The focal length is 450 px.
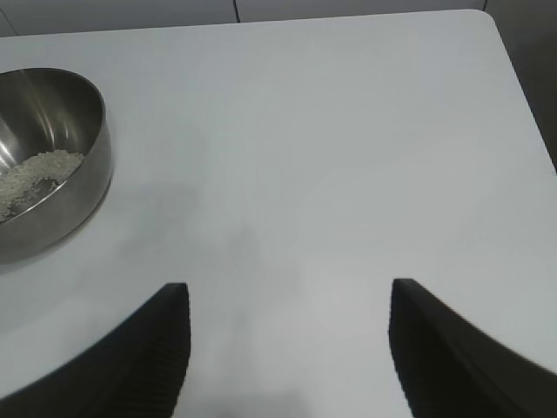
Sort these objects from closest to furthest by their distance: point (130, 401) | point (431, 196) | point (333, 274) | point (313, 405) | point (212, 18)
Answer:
point (130, 401)
point (313, 405)
point (333, 274)
point (431, 196)
point (212, 18)

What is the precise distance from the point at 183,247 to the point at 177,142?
0.451ft

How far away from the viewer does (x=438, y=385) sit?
91 millimetres

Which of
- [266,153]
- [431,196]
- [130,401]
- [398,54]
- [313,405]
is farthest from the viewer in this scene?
[398,54]

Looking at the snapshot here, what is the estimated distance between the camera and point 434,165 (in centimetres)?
42.6

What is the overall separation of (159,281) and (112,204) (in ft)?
0.339

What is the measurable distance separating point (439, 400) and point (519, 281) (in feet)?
0.959

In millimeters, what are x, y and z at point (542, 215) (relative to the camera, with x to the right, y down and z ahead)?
(220, 14, 380)

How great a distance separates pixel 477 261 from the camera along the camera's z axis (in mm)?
354

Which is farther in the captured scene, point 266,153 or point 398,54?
point 398,54

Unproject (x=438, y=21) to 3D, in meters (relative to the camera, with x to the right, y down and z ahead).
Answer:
(0.208, -0.237, 0.599)

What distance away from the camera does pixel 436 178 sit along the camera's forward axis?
41.5 centimetres

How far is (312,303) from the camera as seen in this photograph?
33.9 cm

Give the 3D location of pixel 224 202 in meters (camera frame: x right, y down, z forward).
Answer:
(-0.052, 0.003, 0.410)

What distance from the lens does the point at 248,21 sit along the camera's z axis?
26.19 inches

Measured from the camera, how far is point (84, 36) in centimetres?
63.0

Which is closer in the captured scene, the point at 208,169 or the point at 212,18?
the point at 208,169

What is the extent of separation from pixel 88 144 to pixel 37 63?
0.710 feet

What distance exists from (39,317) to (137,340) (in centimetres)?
31.0

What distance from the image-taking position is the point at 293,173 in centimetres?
42.9

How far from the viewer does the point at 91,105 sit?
17.34 inches

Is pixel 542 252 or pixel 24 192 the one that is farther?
pixel 24 192

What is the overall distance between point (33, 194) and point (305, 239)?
0.275 meters
